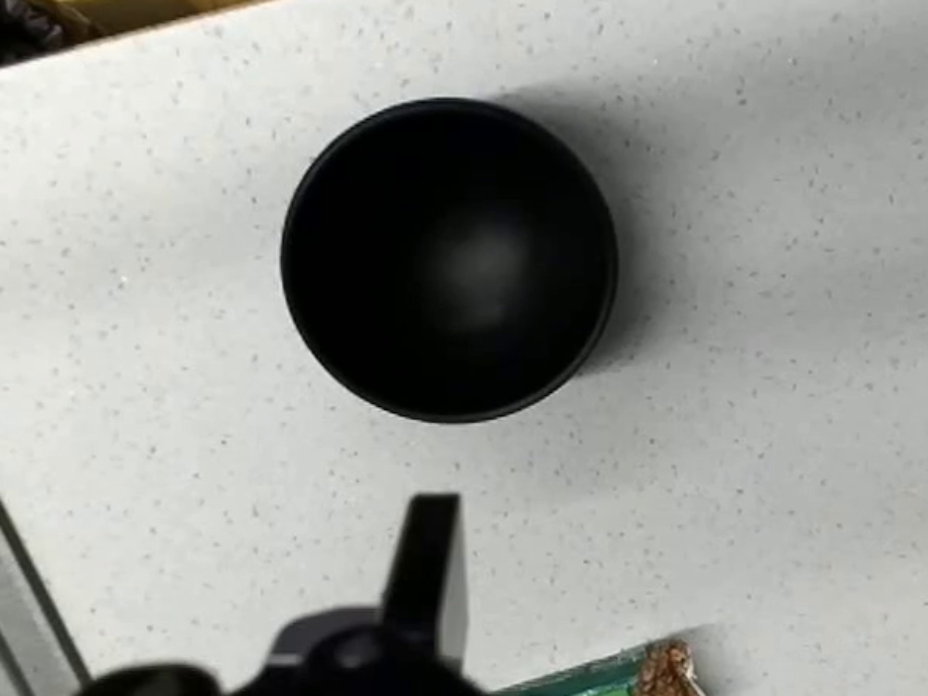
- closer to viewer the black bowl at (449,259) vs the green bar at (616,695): The black bowl.
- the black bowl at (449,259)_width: 4.8 in.
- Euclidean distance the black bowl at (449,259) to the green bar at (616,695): 9.1 in.
